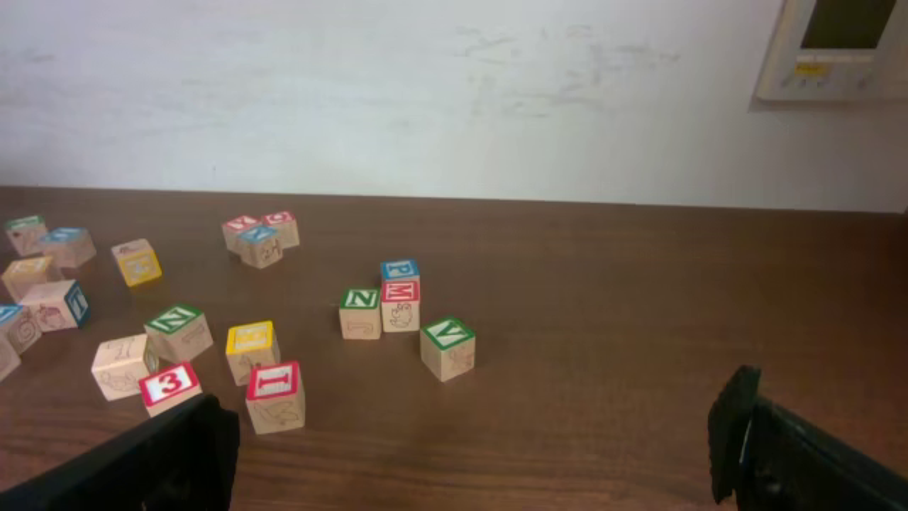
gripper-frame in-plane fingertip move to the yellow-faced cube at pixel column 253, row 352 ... left 137 mm; down 123 mm
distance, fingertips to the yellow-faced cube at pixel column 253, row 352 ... 263 mm
